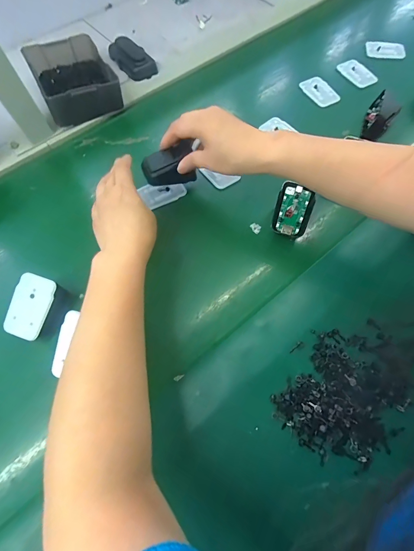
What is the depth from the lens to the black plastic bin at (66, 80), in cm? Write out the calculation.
Opposite edges: (58, 40), (95, 118)
True size across the line of sight ≈ 14.3 cm
Apparent size = sqrt((95 - 58)^2 + (118 - 40)^2) = 86 px
Focal length ≈ 280 px
Distance from the camera = focal length * true size / apparent size = 280 * 14.3 / 86 = 46.6 cm
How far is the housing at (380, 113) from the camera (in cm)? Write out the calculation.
Opposite edges: (390, 96), (361, 138)
True size across the line of sight ≈ 8.0 cm
Apparent size = sqrt((390 - 361)^2 + (138 - 96)^2) = 51 px
Distance from the camera = focal length * true size / apparent size = 280 * 8.0 / 51 = 43.9 cm
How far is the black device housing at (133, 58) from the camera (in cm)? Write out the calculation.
Opposite edges: (114, 40), (151, 78)
True size across the line of sight ≈ 9.5 cm
Apparent size = sqrt((151 - 114)^2 + (78 - 40)^2) = 53 px
Distance from the camera = focal length * true size / apparent size = 280 * 9.5 / 53 = 50.2 cm
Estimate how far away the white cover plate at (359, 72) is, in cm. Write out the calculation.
Opposite edges: (343, 62), (371, 85)
True size across the line of sight ≈ 6.4 cm
Apparent size = sqrt((371 - 343)^2 + (85 - 62)^2) = 36 px
Distance from the camera = focal length * true size / apparent size = 280 * 6.4 / 36 = 49.8 cm
